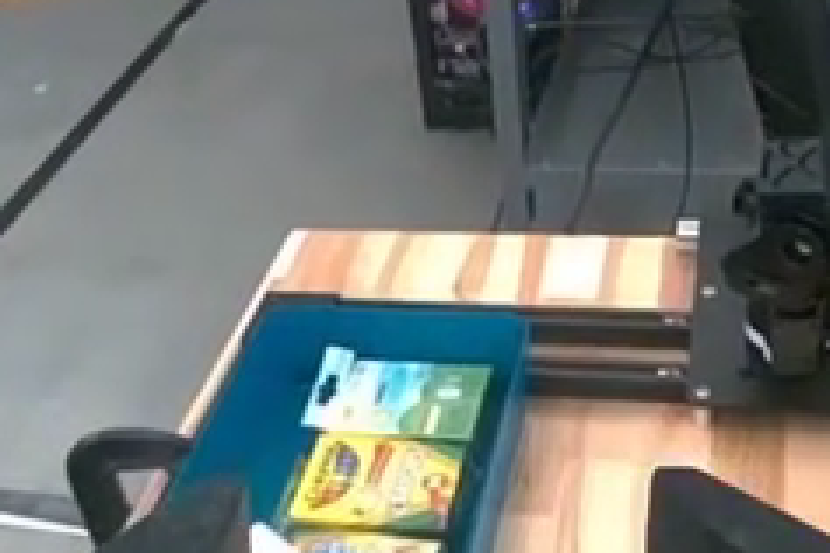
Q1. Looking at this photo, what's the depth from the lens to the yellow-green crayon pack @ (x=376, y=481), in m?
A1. 0.697 m.

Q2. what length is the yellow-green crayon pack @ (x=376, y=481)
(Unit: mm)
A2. 99 mm.

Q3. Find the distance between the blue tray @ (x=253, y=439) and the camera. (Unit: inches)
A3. 29.2 in.

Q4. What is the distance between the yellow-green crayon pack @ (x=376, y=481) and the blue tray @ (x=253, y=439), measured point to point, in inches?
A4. 3.7 in.

